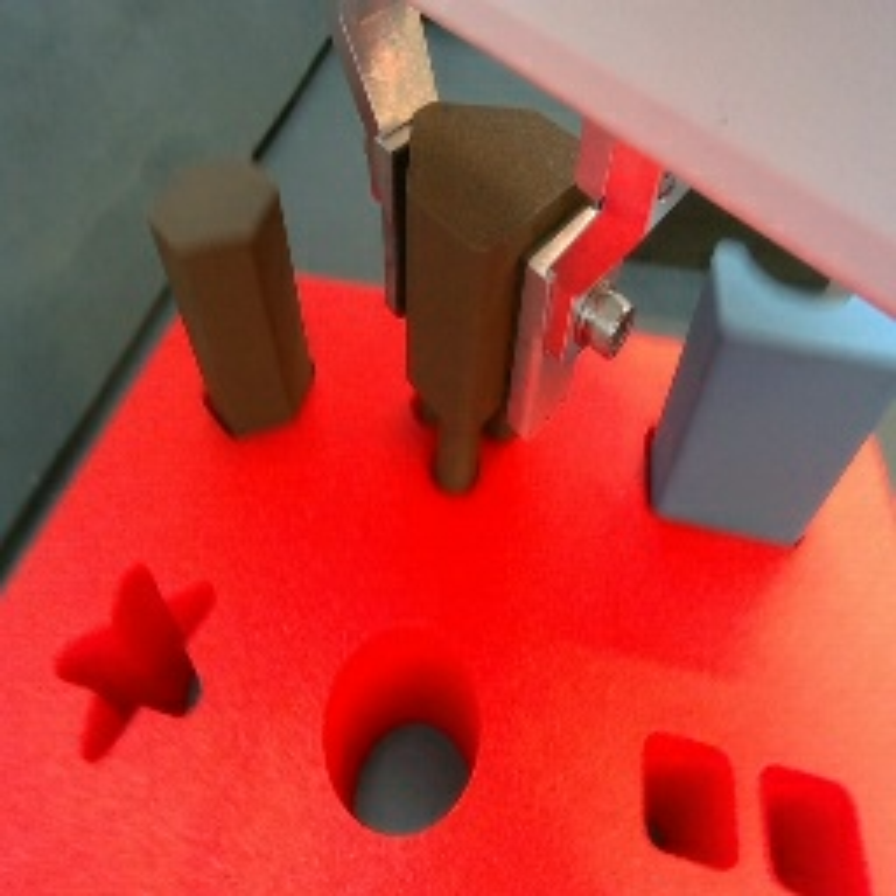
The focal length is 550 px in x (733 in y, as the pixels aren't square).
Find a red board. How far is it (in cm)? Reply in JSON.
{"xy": [250, 754], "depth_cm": 12.1}
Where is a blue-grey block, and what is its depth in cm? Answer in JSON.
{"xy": [764, 386], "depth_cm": 11.9}
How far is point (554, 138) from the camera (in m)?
0.121
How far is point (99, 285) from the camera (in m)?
0.246
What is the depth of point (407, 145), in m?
0.125
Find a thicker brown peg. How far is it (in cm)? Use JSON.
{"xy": [236, 299], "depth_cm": 14.0}
